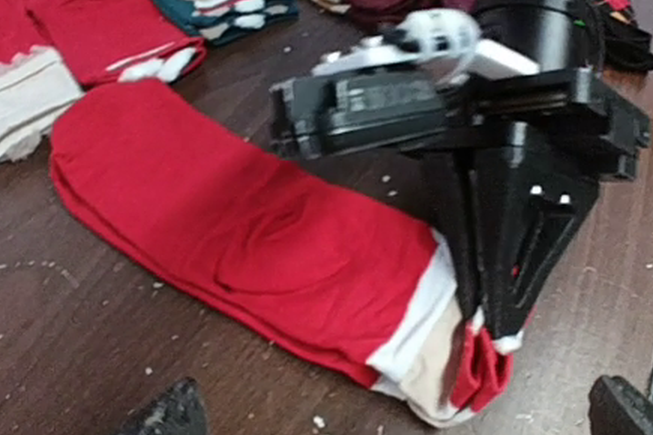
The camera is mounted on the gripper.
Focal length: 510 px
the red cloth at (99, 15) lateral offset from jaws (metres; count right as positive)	-0.21
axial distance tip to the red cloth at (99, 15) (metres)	0.25
